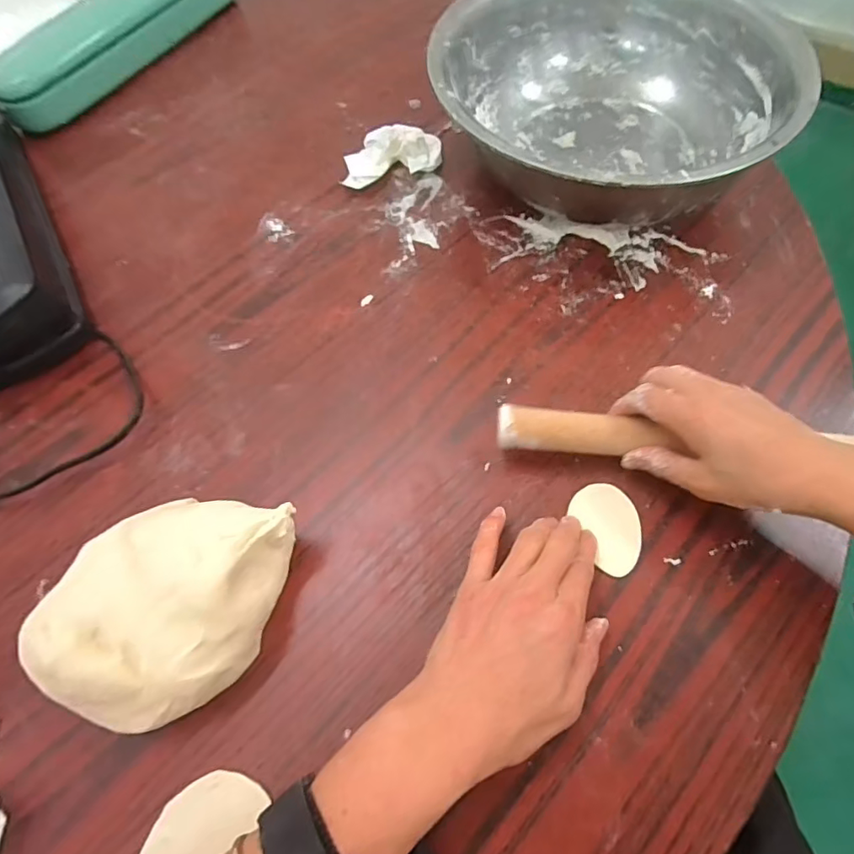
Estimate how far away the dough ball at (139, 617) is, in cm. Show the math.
Endpoints: (24, 619), (270, 619)
Actual size: about 14.6 cm
Apparent size = 270 - 24 = 246 px
Focal length: about 530 px
Depth = focal length * actual size / apparent size = 530 * 14.6 / 246 = 31.5 cm
